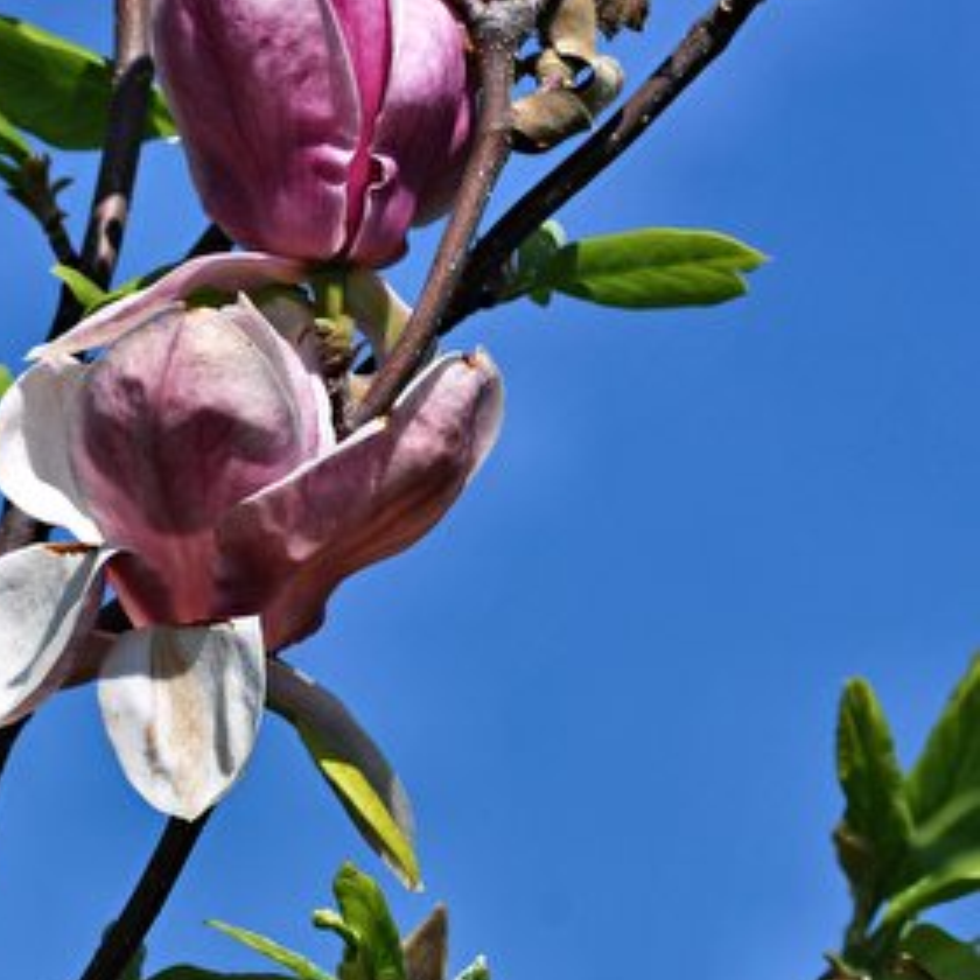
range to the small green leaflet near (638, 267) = 913 mm.
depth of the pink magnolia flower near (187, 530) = 814 mm.
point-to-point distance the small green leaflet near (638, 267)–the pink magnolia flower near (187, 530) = 155 mm.
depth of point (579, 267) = 910 mm.
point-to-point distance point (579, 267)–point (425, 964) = 184 mm.
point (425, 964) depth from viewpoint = 800 mm.
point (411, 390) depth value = 802 mm.
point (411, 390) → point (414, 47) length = 80 mm.
